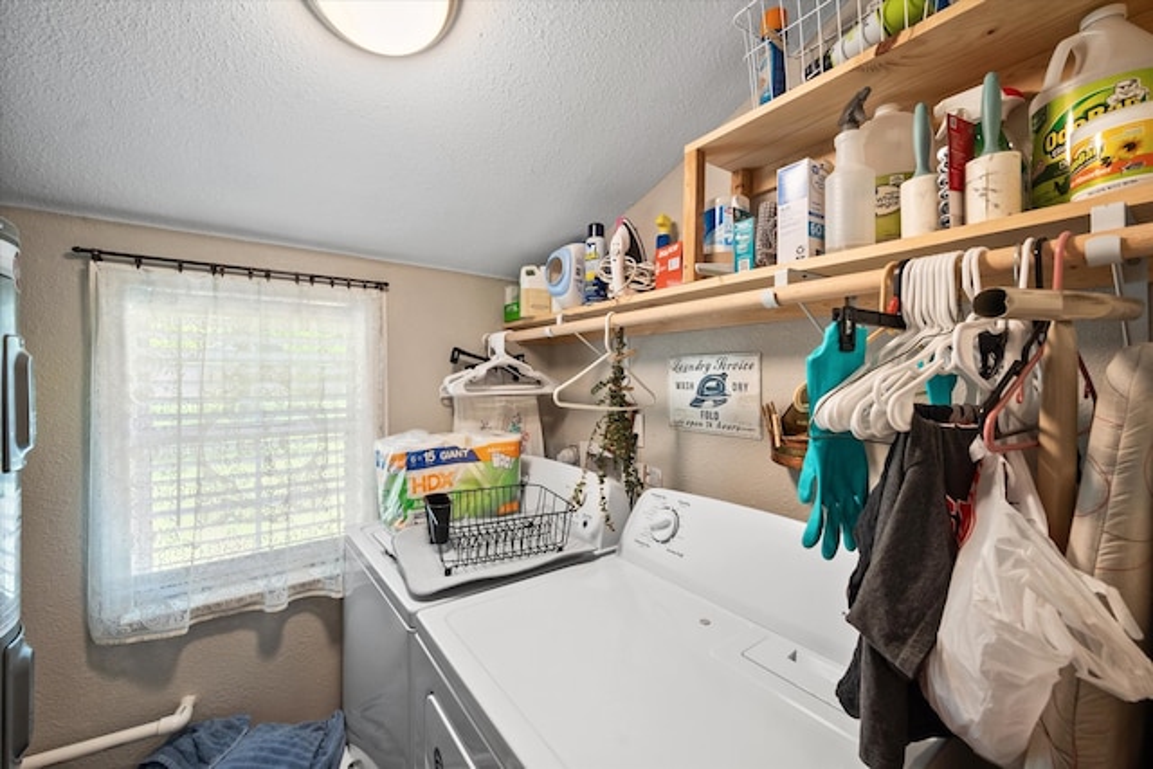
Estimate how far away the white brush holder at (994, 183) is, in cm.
66.8
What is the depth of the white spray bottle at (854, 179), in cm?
82.4
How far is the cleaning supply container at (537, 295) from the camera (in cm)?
181.6
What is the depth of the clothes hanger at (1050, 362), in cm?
51.0
